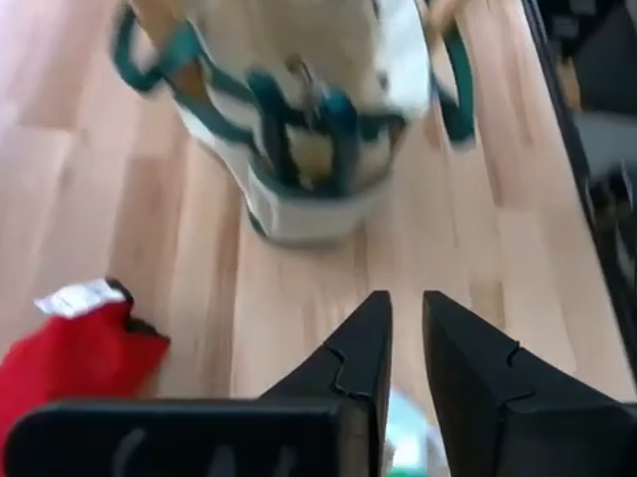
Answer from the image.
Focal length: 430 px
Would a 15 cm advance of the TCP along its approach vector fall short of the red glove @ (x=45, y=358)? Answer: no
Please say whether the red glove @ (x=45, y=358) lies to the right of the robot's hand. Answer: no
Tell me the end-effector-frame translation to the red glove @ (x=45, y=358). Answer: left 17.5 cm, down 7.5 cm and forward 8.7 cm
